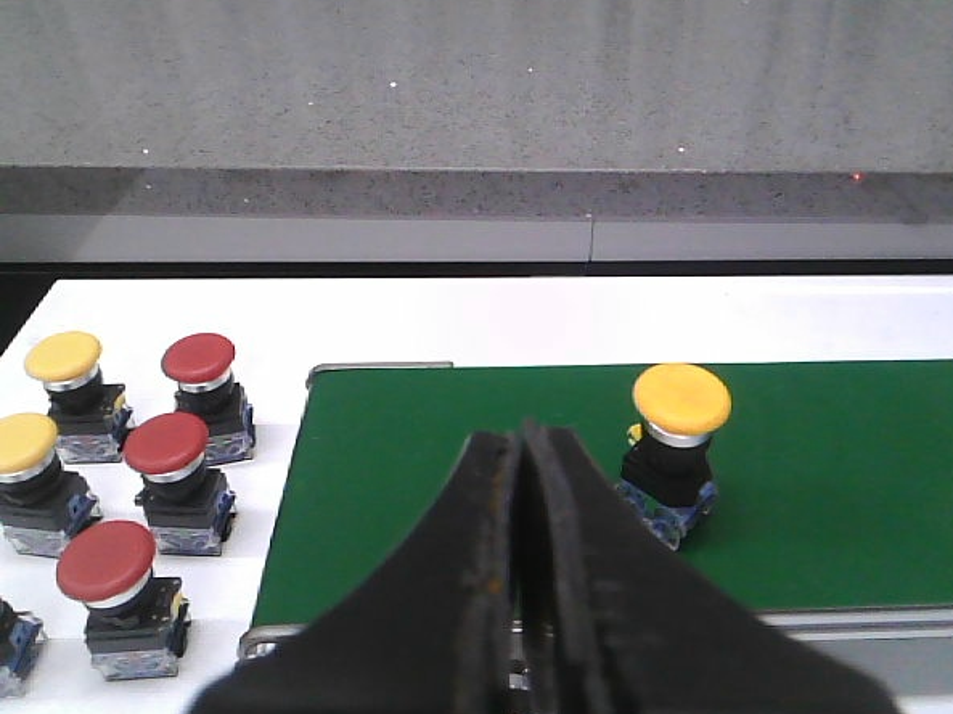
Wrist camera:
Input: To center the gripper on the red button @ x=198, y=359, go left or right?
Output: I'm going with left.
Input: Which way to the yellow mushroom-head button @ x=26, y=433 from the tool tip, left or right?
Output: Easy: left.
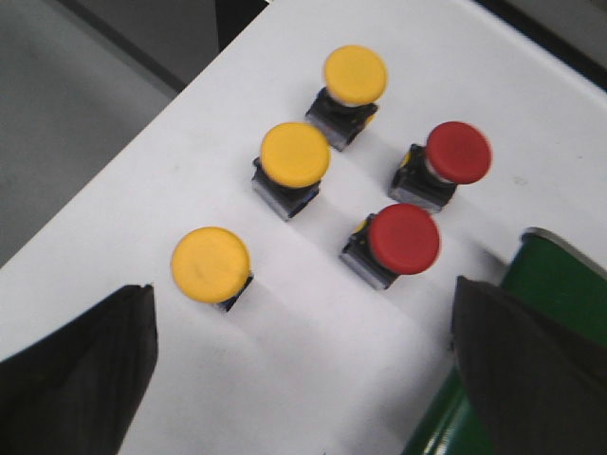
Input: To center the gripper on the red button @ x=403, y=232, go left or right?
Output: I'm going with right.
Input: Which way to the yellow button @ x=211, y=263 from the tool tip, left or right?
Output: Easy: left.
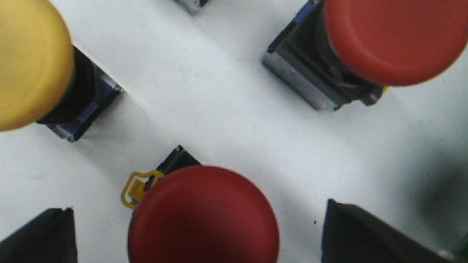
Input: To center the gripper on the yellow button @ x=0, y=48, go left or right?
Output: I'm going with left.
